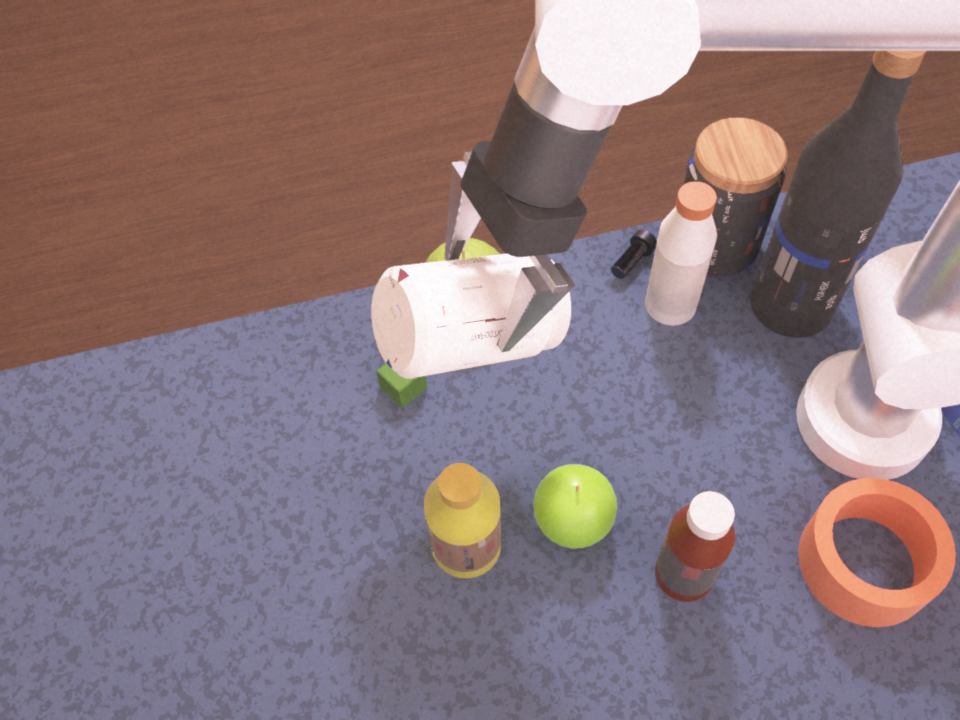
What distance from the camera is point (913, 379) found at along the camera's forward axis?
26.76 inches

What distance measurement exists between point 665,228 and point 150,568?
0.50 metres

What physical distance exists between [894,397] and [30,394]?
720 millimetres

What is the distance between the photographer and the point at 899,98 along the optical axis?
66.6cm

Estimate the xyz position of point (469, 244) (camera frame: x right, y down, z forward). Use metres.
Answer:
(-0.009, -0.101, 0.855)

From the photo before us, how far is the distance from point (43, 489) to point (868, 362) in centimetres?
67.4

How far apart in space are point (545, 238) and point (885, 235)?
1.588ft

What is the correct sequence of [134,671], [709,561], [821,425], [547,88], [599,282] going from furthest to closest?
[599,282] → [821,425] → [134,671] → [709,561] → [547,88]

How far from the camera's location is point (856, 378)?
2.481 feet

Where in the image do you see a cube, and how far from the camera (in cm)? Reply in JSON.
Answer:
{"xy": [400, 385], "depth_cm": 83.0}

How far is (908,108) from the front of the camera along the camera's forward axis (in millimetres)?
2046

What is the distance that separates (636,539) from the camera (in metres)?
0.78

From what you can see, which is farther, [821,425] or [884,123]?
[821,425]

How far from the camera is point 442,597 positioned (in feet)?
2.50

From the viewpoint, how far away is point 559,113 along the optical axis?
545mm

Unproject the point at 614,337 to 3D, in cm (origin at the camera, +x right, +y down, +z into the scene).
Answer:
(12.2, -2.0, 88.5)

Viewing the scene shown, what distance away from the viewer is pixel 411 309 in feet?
2.11

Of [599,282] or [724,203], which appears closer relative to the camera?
[724,203]
